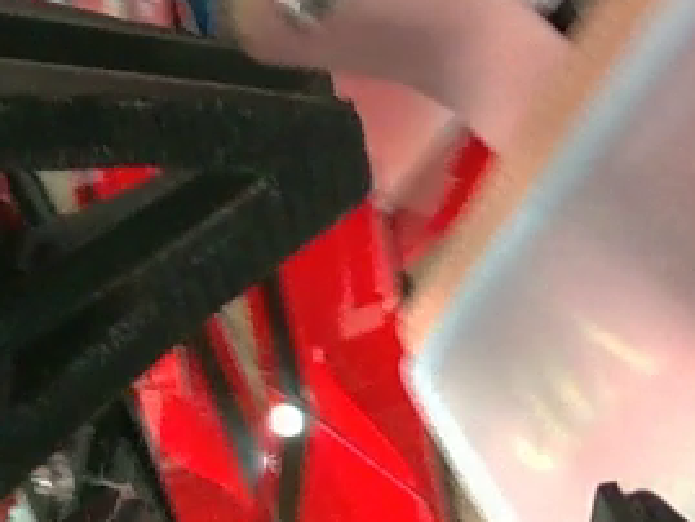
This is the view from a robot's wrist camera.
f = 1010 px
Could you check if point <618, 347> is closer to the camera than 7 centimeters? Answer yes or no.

No.

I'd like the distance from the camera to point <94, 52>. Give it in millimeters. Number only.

150

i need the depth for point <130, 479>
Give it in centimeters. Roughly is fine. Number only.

29

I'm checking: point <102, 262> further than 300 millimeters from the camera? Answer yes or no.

No.

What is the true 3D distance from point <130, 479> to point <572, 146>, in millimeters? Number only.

199

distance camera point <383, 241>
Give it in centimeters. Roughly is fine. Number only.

19

